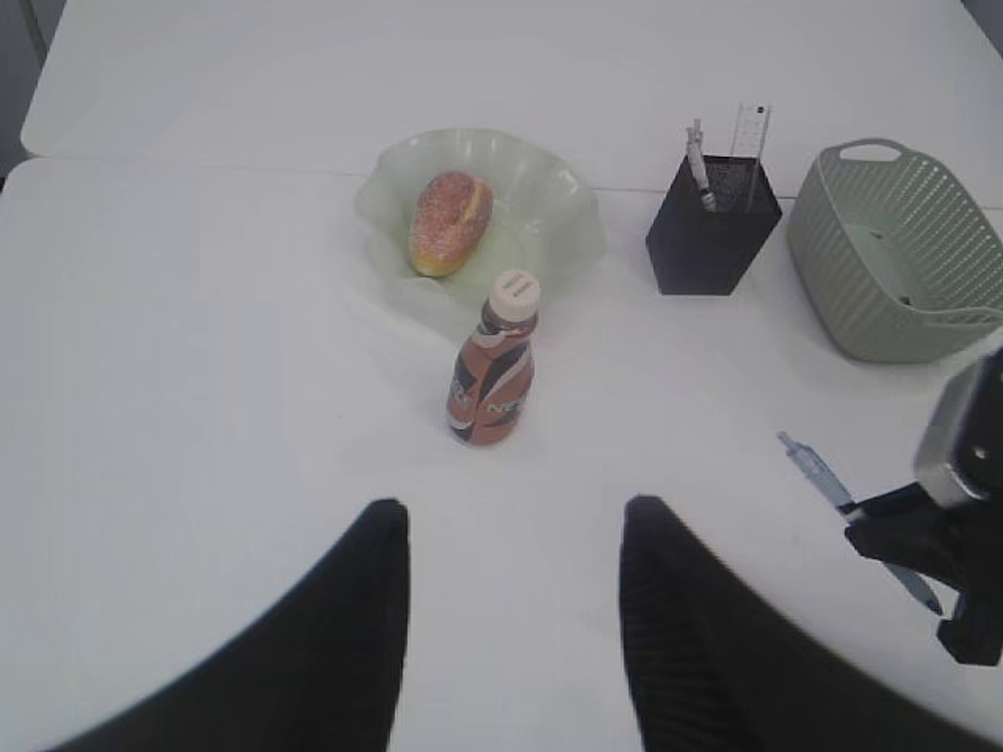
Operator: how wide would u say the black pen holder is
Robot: 9.5 centimeters
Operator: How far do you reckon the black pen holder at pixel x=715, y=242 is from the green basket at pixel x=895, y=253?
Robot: 26.4 centimeters
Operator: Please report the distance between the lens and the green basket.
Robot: 80.4 centimeters
